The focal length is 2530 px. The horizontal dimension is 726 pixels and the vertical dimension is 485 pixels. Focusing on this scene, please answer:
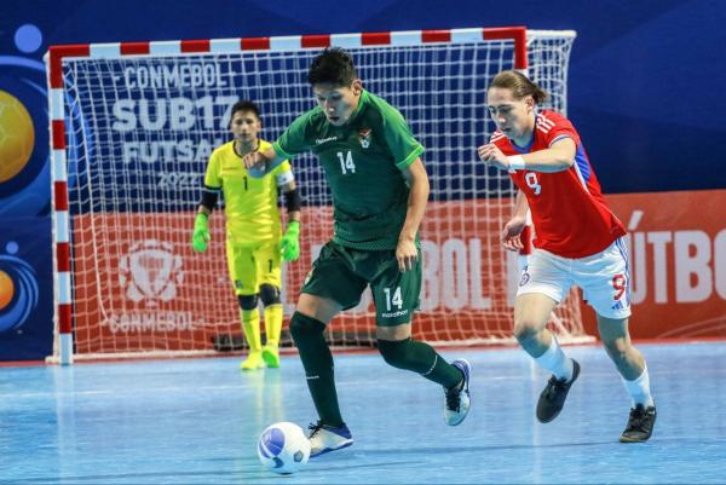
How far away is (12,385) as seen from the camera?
20.9 m

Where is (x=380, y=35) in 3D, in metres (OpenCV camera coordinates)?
(0.17, -1.99, 24.30)

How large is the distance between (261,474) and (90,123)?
55.2ft

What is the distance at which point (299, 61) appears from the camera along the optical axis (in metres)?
28.1

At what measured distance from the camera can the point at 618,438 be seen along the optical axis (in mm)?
13000

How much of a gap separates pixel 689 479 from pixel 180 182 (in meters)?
17.5

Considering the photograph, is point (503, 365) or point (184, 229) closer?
point (503, 365)

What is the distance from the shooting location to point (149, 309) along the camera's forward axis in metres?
25.4

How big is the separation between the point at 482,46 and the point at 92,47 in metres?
5.15

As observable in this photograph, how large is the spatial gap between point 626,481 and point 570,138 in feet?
7.88

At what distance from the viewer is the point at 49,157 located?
27.9m

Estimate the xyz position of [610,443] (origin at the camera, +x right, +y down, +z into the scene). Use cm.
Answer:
(124, 101, 1272)

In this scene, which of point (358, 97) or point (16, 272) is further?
point (16, 272)

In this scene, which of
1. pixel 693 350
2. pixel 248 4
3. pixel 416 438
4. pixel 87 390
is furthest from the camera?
pixel 248 4

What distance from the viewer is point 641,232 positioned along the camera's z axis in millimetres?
25672

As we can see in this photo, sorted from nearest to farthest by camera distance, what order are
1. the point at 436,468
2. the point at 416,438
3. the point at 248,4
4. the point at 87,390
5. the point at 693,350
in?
1. the point at 436,468
2. the point at 416,438
3. the point at 87,390
4. the point at 693,350
5. the point at 248,4

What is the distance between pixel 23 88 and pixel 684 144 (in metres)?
7.44

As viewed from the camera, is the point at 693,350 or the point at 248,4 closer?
the point at 693,350

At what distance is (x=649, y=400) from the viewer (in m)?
13.1

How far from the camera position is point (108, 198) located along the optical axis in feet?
92.4

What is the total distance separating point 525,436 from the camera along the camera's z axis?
13391 mm

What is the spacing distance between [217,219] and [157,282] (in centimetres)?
100

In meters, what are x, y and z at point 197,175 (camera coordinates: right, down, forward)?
(-1.81, -0.73, 27.67)
